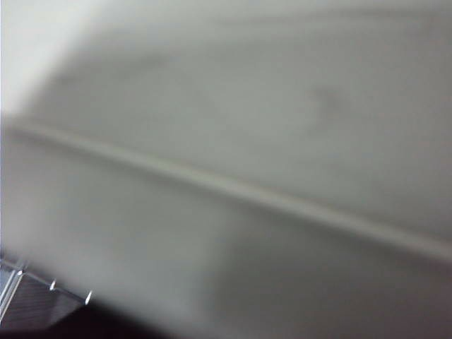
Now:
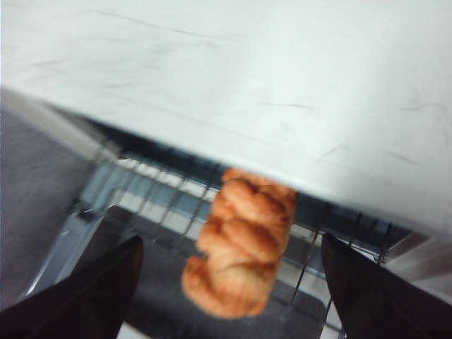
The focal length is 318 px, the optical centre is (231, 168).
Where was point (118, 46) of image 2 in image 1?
out of view
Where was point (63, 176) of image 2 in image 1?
out of view
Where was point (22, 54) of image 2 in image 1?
out of view
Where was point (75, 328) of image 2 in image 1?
on the gripper
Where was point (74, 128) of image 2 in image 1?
out of view
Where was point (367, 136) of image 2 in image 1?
out of view
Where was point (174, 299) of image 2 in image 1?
out of view
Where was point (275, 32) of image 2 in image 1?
out of view
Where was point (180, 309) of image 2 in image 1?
out of view
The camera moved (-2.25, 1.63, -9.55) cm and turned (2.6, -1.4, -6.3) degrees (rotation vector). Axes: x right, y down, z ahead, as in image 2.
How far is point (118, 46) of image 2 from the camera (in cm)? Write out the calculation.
Same point in image 1: out of view, so can't triangulate
Depth ≈ 15.4 cm
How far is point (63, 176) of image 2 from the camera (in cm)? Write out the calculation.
Same point in image 1: out of view, so can't triangulate
Depth ≈ 38.2 cm
